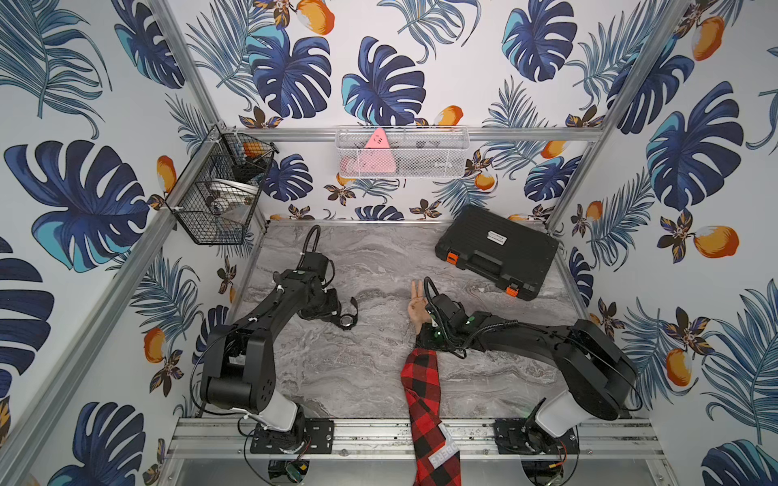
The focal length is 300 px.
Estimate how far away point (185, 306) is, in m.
0.818
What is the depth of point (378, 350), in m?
0.907
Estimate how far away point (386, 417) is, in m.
0.796
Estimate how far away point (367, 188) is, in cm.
116.7
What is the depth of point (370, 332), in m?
0.945
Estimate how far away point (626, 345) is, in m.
0.864
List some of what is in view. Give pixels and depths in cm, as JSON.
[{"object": "pink triangle item", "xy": [377, 152], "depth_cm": 93.8}, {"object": "black wire basket", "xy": [212, 201], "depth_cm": 85.8}, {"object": "black plastic tool case", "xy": [512, 253], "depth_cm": 108.8}]
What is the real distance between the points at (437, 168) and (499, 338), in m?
0.543
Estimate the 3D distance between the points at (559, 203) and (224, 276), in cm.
125.1
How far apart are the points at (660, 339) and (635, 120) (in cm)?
59.6
